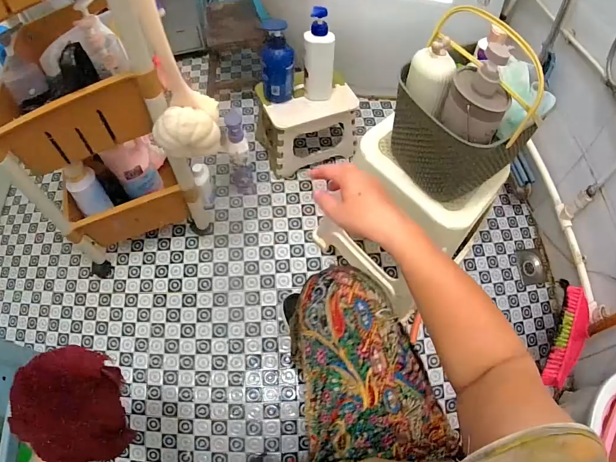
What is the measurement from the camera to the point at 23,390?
269 millimetres

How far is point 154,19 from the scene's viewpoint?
1.201 feet

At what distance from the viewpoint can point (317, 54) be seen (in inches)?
29.21

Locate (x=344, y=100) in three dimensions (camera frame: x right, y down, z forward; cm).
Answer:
(9.9, -32.6, 88.9)

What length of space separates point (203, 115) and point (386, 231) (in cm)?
31.8

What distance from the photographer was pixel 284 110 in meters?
0.85

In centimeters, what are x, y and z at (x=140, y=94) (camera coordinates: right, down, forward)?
(-24.7, -20.9, 48.8)

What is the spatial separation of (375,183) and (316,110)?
0.54 metres

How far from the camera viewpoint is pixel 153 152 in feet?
2.67

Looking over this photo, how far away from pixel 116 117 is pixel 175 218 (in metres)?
0.43

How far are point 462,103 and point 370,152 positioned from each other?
0.745 feet

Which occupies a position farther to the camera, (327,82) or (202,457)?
(327,82)

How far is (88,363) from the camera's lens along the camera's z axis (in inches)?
12.80

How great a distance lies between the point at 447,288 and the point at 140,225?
807 mm

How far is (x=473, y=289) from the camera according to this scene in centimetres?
32.6

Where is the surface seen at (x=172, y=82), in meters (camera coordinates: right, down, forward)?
(-0.189, -0.215, 0.473)

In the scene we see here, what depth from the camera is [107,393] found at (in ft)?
1.08

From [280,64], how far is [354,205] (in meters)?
0.53

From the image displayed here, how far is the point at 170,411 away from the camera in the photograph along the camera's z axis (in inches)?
27.88
